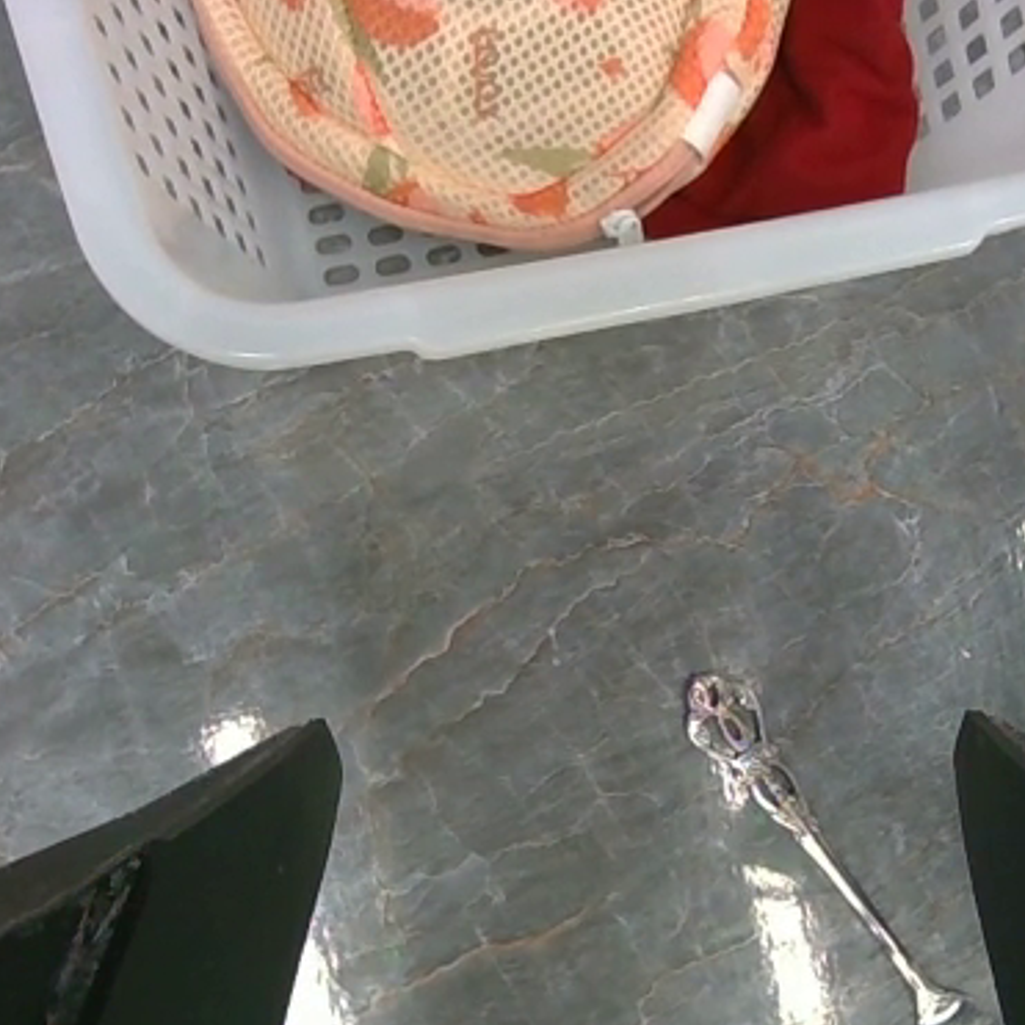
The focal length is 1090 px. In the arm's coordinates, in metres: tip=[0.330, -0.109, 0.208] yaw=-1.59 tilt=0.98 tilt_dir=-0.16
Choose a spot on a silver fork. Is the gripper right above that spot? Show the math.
Silver fork: at (725, 719)
Going straight down, the gripper lands at: (518, 721)
Gap right in the image ≈ 0.067 m
Gap up in the image ≈ 0.000 m
Image right, in the arm's axes = (cos(yaw), sin(yaw)) = (cos(-1.59), sin(-1.59)) = (-0.019, -1.000)
Image up, in the arm's axes = (-sin(yaw), cos(yaw)) = (1.000, -0.019)
Move = gap right * image right + gap up * image up = 0.067 * (-0.019, -1.000) + 0.000 * (1.000, -0.019) = (-0.001, -0.067) m
New position = tip + move = (0.330, -0.109) + (-0.001, -0.067) = (0.329, -0.176) m
Distance to move = sqrt((-0.001)^2 + (-0.067)^2) = 0.067 m
Lined up (within 0.02 m)? 0.067 >= 0.02, so no
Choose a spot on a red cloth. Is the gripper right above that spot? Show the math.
Red cloth: at (827, 136)
Going straight down, the gripper lands at: (518, 721)
Gap right in the image ≈ 0.083 m
Gap up in the image ≈ 0.171 m
Image right, in the arm's axes = (cos(yaw), sin(yaw)) = (cos(-1.59), sin(-1.59)) = (-0.019, -1.000)
Image up, in the arm's axes = (-sin(yaw), cos(yaw)) = (1.000, -0.019)
Move = gap right * image right + gap up * image up = 0.083 * (-0.019, -1.000) + 0.171 * (1.000, -0.019) = (0.169, -0.086) m
New position = tip + move = (0.330, -0.109) + (0.169, -0.086) = (0.499, -0.195) m
Distance to move = sqrt(0.169^2 + (-0.086)^2) = 0.190 m
Lined up (within 0.02 m)? 0.190 >= 0.02, so no
